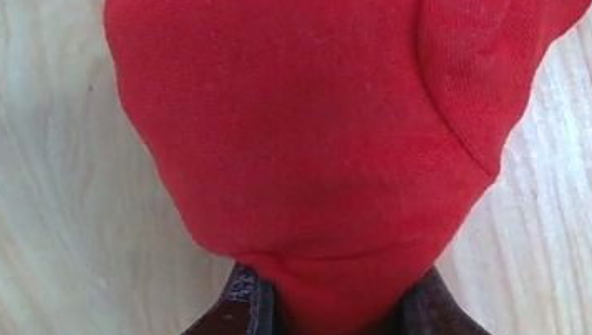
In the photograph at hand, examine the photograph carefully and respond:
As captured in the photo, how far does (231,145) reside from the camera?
10.4 cm

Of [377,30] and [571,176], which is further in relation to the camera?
[571,176]

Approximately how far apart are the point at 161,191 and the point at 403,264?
67 millimetres

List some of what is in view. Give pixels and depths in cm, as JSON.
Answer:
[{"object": "red underwear", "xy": [332, 88], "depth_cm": 9.6}]

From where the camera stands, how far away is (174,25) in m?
0.100

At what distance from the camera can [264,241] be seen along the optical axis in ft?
0.361

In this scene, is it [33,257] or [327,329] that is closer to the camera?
[327,329]

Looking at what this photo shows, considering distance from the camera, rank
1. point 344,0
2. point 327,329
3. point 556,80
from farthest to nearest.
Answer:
point 556,80
point 327,329
point 344,0

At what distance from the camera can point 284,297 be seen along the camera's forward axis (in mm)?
113

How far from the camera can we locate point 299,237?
0.108m

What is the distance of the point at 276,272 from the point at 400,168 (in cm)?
2.7

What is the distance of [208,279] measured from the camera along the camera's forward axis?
0.163 metres

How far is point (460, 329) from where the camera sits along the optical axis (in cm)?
9.8

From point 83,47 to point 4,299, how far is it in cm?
6.0

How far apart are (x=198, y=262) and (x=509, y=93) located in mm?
87

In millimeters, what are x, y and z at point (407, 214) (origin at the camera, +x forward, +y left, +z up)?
(103, -16, -7)

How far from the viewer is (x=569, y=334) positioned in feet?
0.543

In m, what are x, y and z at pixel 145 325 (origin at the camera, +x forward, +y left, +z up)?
(0.166, 0.034, -0.036)
